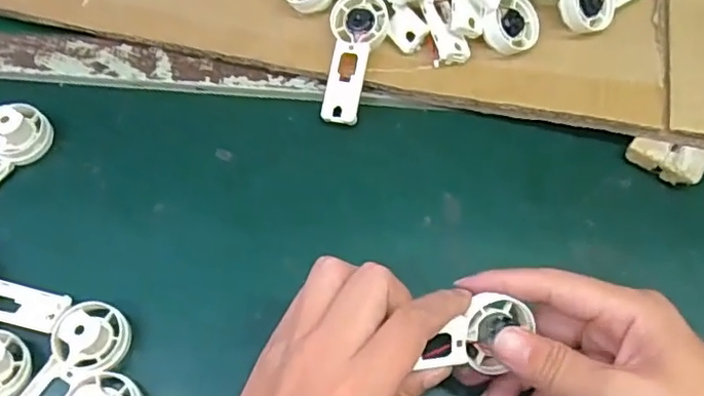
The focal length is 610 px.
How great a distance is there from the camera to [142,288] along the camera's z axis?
1.233 ft

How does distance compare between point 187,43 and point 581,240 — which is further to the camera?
point 187,43

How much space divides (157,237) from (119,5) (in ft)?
0.661

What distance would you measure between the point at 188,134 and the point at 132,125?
0.039 m

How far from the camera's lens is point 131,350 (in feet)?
1.184

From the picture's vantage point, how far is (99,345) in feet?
1.112

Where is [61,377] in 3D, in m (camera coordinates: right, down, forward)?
(-0.164, 0.101, 0.344)

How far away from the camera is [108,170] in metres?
0.408

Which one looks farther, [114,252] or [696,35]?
[696,35]

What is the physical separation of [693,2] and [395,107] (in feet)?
0.777

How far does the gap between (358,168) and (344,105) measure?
0.045 m

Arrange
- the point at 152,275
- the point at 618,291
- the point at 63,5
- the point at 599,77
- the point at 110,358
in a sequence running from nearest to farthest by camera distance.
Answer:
the point at 618,291 → the point at 110,358 → the point at 152,275 → the point at 599,77 → the point at 63,5

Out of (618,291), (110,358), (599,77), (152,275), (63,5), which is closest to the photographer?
(618,291)

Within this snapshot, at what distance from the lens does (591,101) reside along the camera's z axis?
409 millimetres

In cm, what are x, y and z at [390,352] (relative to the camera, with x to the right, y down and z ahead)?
(1.7, 6.7, 26.4)

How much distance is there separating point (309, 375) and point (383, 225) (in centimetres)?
14.9

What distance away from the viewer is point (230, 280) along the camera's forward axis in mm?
380

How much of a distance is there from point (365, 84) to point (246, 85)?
0.087m

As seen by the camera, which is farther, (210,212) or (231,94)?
(231,94)

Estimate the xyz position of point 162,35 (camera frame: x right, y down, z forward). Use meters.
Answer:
(-0.141, -0.121, 0.461)

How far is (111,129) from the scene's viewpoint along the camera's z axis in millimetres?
422

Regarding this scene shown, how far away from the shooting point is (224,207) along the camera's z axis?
401 millimetres

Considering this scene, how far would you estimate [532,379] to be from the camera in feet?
0.922
